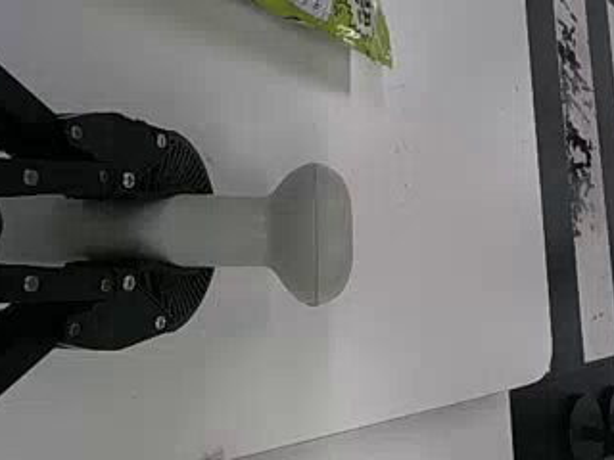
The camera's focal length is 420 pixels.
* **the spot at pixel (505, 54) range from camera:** 44.9 centimetres
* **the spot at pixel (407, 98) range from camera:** 35.7 centimetres
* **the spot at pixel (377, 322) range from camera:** 30.9 centimetres
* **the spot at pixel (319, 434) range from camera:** 27.3 centimetres
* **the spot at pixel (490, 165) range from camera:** 40.8 centimetres
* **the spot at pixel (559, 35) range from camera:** 214.5 centimetres
